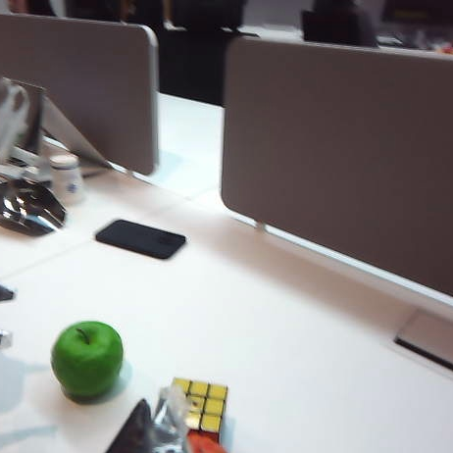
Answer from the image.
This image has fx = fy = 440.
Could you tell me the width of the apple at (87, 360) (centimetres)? Approximately 8 cm.
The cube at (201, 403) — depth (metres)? Approximately 0.44 m.
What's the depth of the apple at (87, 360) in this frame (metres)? Approximately 0.48 m.
